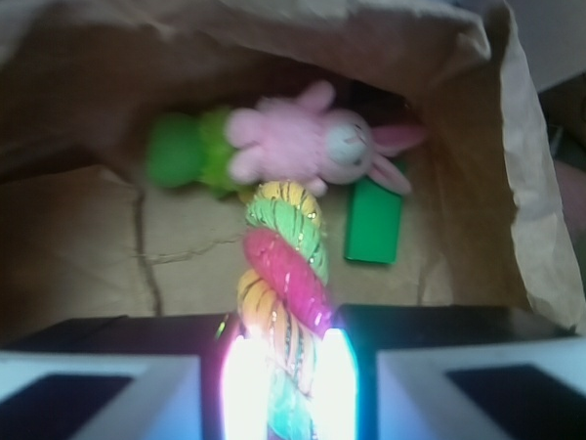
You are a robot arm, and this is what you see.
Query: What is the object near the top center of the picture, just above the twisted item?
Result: A pink plush bunny
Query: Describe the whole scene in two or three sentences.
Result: A gripper holds a colorful twisted rope above the inside of a brown paper bag. Further down in the bag are a pink plush bunny, a green box-shaped item and a blurry green object. The gripper's tips glow brightly near the bottom of the view.
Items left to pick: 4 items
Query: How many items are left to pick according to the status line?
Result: 4 items
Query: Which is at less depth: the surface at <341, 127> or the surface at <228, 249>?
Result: the surface at <341, 127>
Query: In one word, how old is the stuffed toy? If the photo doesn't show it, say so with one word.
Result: Unknown
